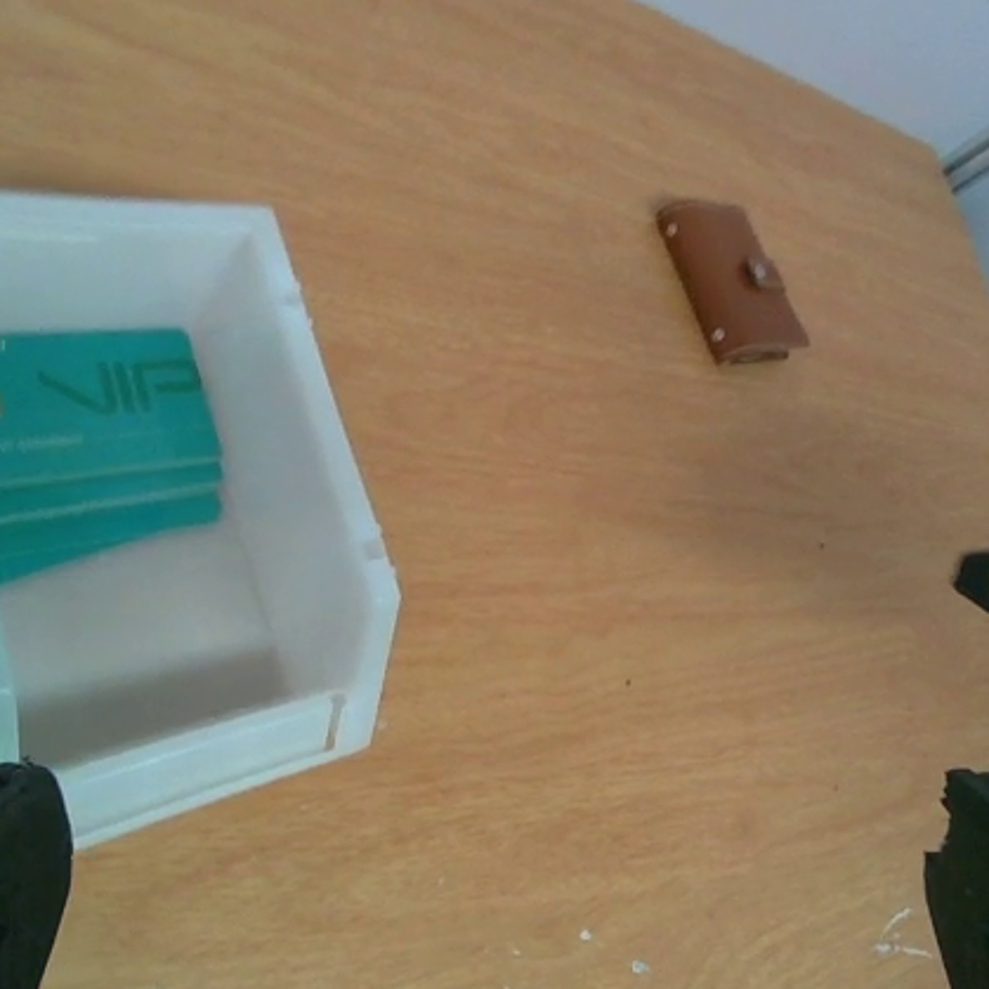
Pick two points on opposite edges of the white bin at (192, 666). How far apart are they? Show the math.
Actual span: about 18.3 cm
Edges: (84, 200), (212, 798)
Apparent span = sqrt((212 - 84)^2 + (798 - 200)^2) = 612 px
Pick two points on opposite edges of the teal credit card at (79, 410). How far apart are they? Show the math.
Actual span: about 5.2 cm
Edges: (70, 334), (87, 477)
Apparent span = sqrt((87 - 70)^2 + (477 - 334)^2) = 144 px
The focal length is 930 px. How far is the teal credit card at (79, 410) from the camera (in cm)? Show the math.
Distance = focal length * actual span / apparent span = 930 * 5.2 / 144 = 33.6 cm
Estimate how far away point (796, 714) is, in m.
0.48
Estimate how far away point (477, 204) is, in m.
0.49
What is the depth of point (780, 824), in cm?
44.3
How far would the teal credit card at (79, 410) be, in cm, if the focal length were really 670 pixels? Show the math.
Distance = focal length * actual span / apparent span = 670 * 5.2 / 144 = 24.2 cm
